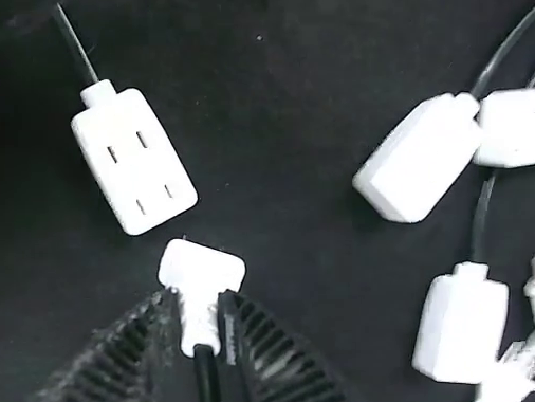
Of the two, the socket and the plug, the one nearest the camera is the plug.
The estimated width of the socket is 0.030 metres.
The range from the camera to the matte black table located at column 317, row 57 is 0.200 metres.
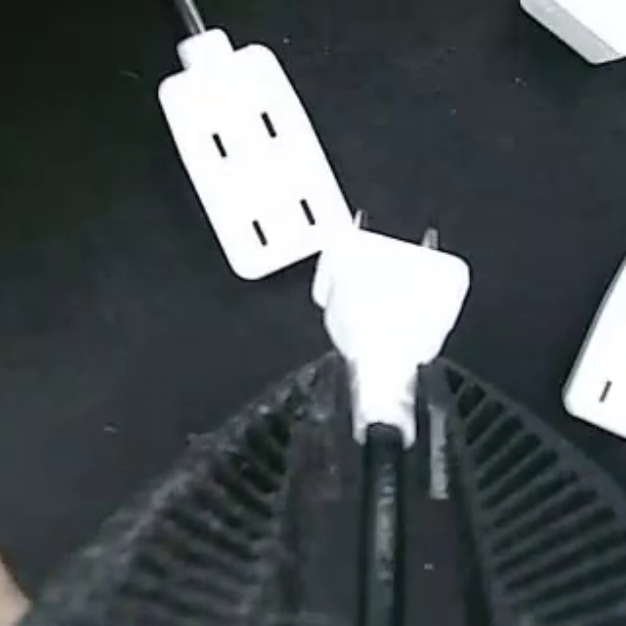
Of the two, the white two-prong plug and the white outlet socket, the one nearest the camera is the white two-prong plug.
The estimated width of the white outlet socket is 0.030 metres.
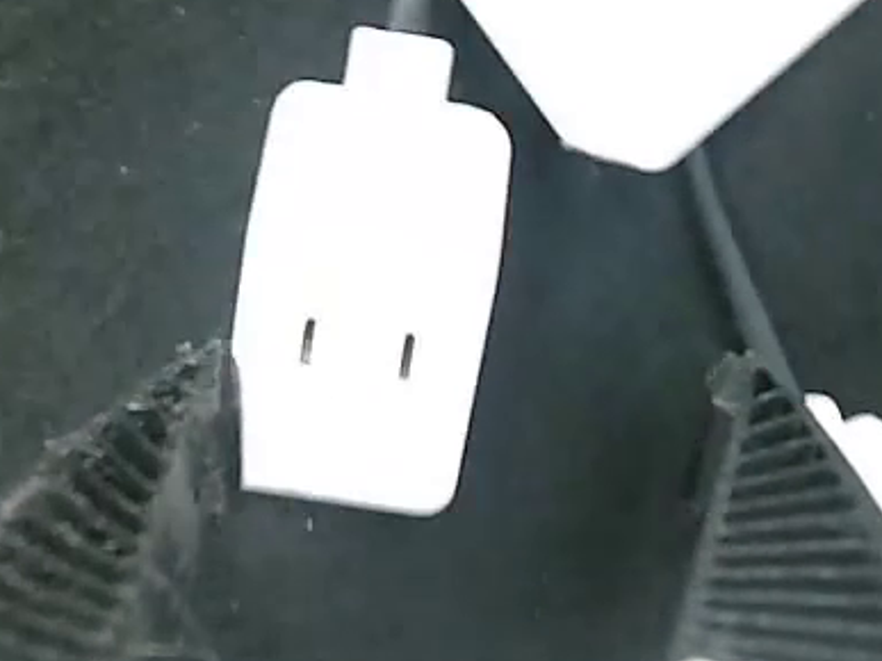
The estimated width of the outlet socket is 0.030 metres.
